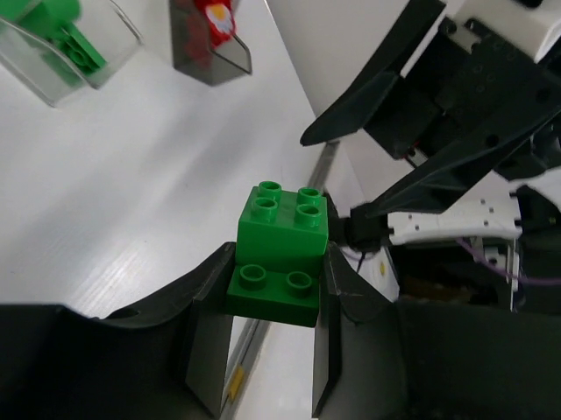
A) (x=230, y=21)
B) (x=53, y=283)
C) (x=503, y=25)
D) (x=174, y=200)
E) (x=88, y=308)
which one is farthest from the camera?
(x=230, y=21)

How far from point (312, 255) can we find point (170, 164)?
0.312 meters

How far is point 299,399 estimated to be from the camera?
21.89 inches

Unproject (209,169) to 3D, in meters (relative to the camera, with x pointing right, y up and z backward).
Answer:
(-0.093, 0.057, -0.450)

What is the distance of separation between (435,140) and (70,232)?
303 millimetres

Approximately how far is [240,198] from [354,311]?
0.433 metres

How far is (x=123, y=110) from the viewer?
351mm

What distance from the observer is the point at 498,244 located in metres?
0.904

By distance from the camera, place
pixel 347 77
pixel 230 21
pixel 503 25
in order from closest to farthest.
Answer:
pixel 503 25 → pixel 230 21 → pixel 347 77

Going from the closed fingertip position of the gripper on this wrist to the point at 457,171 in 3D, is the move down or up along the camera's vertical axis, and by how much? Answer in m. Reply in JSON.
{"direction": "up", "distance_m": 0.043}

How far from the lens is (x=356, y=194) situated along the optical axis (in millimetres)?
913

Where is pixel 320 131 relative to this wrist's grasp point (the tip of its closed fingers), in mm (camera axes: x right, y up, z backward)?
(33, 71, -79)

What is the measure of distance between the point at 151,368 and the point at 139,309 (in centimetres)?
1.9

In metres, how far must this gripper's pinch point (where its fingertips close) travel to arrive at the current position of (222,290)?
0.037

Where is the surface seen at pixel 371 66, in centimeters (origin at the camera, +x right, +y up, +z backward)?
(6.0, 9.6, -22.6)

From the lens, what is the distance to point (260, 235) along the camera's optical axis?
0.399 ft

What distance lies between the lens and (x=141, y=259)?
0.347 m

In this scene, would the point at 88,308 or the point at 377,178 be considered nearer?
the point at 88,308

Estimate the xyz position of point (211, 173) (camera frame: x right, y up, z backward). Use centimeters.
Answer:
(-9.1, 5.2, -45.4)

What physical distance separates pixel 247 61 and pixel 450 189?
323 millimetres

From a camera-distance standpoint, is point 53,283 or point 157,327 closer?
point 157,327

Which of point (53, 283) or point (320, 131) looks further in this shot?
point (53, 283)

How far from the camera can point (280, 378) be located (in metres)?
0.519

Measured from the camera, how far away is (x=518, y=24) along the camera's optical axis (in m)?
0.201

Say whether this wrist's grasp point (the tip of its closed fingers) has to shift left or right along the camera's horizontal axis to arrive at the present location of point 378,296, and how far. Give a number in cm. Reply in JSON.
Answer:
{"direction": "right", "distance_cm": 3.1}

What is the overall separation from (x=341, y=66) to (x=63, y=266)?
0.663 metres

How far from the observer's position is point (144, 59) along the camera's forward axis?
383 mm
